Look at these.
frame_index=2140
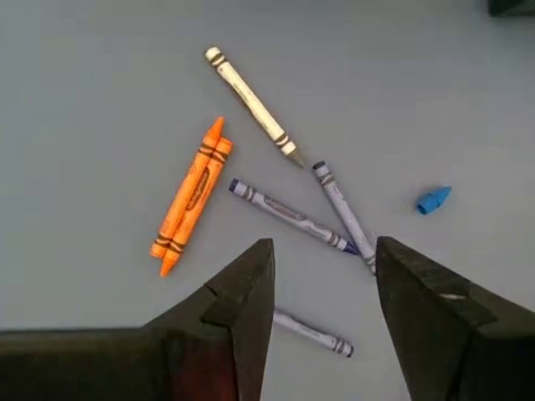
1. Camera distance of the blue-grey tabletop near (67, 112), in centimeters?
about 22.1 cm
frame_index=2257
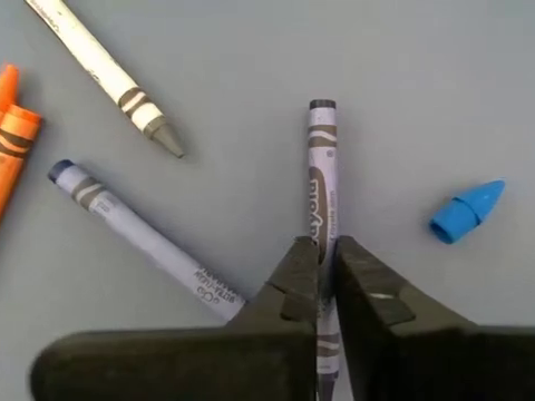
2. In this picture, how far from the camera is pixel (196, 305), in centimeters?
about 11.4 cm
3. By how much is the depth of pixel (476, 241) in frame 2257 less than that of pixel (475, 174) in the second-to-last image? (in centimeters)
12.5 cm
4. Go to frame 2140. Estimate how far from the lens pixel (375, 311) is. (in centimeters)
about 23.7 cm
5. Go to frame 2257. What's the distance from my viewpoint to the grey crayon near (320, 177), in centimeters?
about 10.4 cm
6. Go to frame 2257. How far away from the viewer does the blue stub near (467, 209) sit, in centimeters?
about 10.2 cm
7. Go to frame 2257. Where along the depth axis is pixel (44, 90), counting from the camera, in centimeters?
about 11.9 cm
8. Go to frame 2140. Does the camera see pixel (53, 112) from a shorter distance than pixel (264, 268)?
nope
